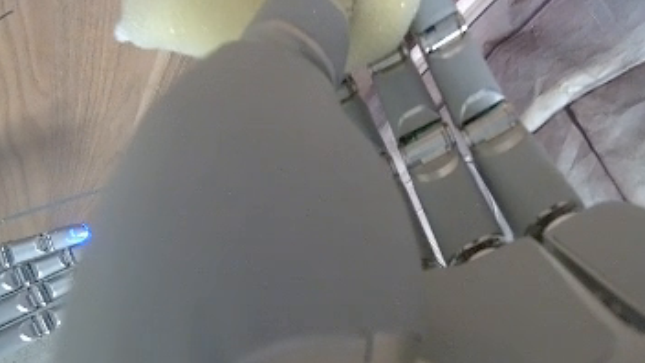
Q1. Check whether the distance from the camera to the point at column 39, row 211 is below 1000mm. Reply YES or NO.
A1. YES

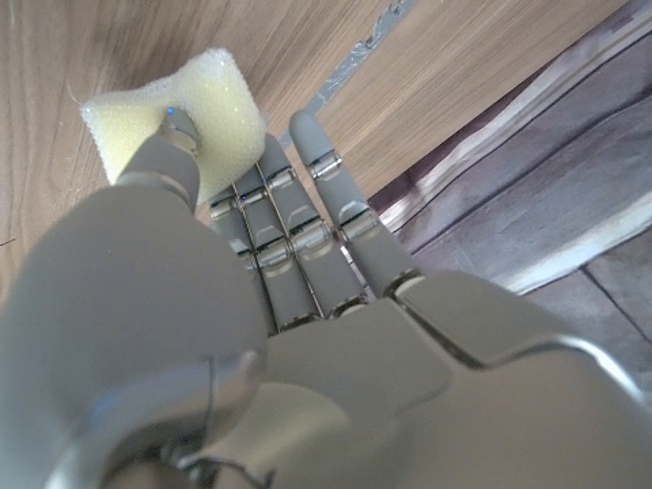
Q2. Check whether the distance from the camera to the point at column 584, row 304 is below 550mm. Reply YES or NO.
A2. YES

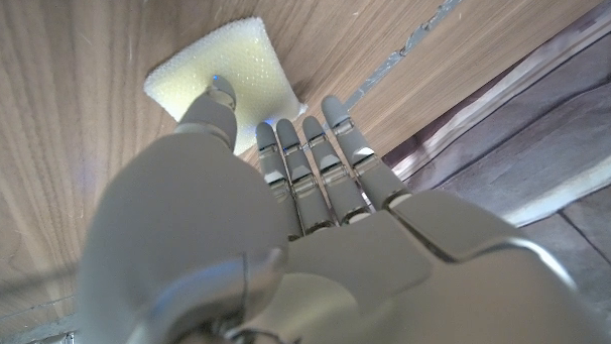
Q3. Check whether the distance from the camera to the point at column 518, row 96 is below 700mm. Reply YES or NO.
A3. YES

